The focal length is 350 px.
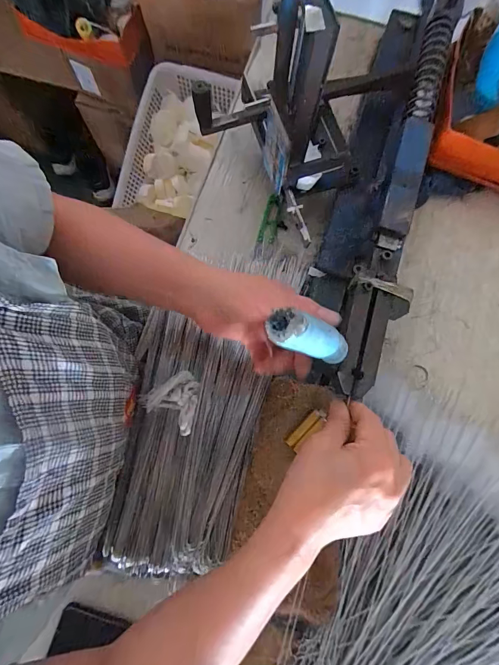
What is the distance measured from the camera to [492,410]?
1.483 feet

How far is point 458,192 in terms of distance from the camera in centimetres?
50.6

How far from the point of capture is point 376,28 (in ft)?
1.852

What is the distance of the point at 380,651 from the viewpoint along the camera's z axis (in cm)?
32.8

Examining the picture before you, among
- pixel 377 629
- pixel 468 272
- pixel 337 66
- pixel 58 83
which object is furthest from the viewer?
pixel 58 83

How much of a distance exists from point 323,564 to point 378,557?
0.056 meters

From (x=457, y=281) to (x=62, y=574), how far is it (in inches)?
21.84

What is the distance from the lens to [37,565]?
22.3cm

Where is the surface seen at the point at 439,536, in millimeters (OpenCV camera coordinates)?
(188, 202, 342)

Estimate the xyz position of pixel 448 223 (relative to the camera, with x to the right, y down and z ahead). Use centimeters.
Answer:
(29.0, -16.0, 50.5)

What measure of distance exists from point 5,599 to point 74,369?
0.142m

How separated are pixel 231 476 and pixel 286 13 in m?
0.439

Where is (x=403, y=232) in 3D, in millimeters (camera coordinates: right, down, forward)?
(149, -97, 336)

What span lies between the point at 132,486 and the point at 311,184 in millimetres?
414

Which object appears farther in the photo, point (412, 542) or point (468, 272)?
point (468, 272)

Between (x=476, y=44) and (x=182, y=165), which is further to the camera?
(x=182, y=165)

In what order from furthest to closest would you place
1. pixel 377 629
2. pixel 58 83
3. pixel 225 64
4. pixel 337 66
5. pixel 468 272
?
pixel 58 83 > pixel 225 64 > pixel 337 66 > pixel 468 272 > pixel 377 629

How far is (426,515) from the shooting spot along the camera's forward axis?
35.0cm

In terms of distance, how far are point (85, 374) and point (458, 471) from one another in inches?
14.10

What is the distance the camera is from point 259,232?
0.507 m

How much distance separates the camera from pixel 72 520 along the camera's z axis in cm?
24.7

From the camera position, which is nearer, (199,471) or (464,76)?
(199,471)

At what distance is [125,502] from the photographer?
0.373 m
